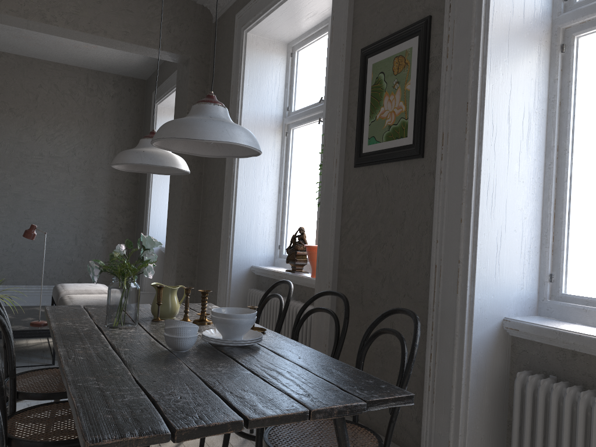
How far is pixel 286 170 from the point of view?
4.25m

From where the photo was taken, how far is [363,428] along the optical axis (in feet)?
6.55

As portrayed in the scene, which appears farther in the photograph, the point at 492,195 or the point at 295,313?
the point at 295,313

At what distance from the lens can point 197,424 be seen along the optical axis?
46.7 inches

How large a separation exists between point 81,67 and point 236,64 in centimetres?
398

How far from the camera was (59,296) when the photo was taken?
5185mm

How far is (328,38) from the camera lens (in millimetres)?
3736

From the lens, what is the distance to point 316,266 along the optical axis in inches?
114

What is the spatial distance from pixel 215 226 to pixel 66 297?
1.68 metres

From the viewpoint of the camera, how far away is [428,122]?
220 centimetres

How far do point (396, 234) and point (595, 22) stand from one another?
3.77 feet

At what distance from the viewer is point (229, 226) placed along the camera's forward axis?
4124 millimetres

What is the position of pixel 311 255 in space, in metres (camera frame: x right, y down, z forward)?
(-0.06, 0.21, 3.31)

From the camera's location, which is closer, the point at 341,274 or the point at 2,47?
the point at 341,274

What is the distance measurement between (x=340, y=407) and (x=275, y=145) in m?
3.13

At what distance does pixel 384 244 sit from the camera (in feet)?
7.92

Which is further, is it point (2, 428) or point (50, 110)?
point (50, 110)

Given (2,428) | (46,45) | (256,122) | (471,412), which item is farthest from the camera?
(46,45)

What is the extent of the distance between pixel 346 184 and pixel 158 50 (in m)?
2.90

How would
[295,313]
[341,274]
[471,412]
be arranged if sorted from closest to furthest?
[471,412] → [341,274] → [295,313]

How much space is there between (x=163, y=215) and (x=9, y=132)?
2237 mm

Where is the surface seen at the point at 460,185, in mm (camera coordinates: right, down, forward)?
(540, -147, 1982)

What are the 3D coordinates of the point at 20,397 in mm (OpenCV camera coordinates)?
(-1256, 731, 2161)
